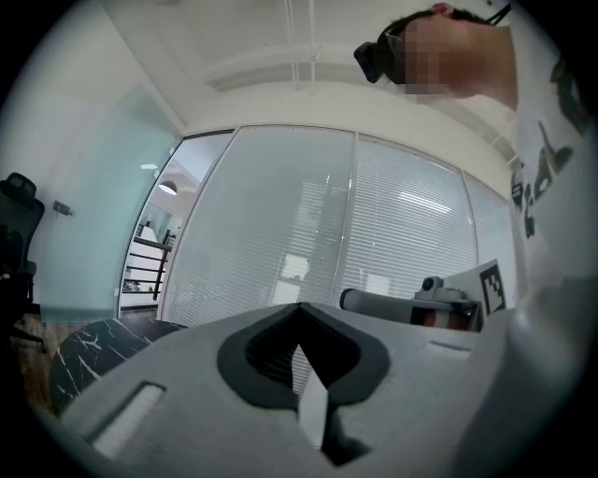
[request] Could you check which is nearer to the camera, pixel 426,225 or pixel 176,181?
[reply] pixel 426,225
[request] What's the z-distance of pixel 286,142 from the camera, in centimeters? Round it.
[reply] 104
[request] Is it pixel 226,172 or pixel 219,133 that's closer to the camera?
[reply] pixel 226,172
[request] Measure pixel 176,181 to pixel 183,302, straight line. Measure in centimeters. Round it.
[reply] 381
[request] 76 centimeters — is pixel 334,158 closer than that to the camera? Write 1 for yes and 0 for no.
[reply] 0
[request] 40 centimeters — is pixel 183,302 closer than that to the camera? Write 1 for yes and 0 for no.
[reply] 0
